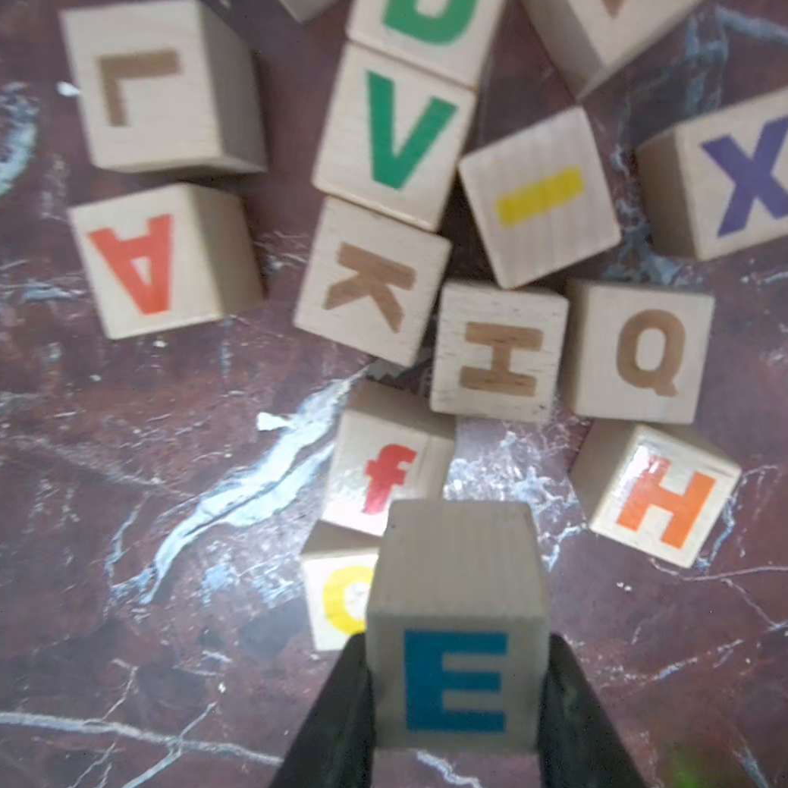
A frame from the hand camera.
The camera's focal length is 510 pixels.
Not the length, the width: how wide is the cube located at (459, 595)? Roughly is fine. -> 3 cm.
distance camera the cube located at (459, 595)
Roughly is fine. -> 8 cm.
